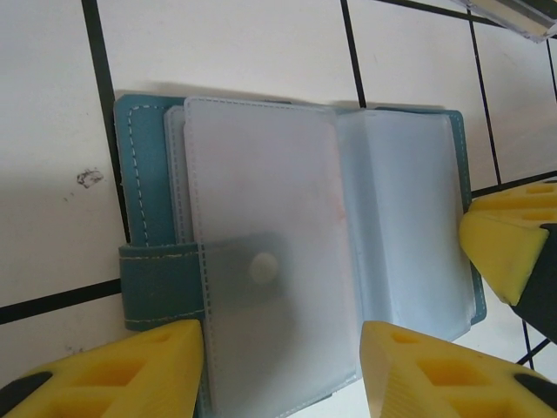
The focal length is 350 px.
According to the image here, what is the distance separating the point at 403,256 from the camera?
5.26 inches

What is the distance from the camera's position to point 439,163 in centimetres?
14.8

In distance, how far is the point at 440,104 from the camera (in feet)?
0.574

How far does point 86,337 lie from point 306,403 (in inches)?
2.73

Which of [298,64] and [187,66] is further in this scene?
[298,64]

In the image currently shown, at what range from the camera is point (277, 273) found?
106 millimetres

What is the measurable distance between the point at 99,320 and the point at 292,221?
2.42 inches

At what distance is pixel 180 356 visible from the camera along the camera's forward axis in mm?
77

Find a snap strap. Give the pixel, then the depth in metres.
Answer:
(164, 283), 0.087 metres

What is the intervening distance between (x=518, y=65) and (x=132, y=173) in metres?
0.249

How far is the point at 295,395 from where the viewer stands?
0.108 m

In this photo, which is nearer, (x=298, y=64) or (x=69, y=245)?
(x=69, y=245)

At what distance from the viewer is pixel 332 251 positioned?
11.7 cm

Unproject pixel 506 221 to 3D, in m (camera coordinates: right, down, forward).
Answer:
(0.088, 0.004, 0.131)

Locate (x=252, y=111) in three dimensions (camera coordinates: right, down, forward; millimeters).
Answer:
(-8, -32, 109)

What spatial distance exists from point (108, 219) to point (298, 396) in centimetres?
7.9

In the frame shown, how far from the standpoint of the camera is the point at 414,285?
5.34 inches

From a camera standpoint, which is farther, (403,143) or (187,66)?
(403,143)
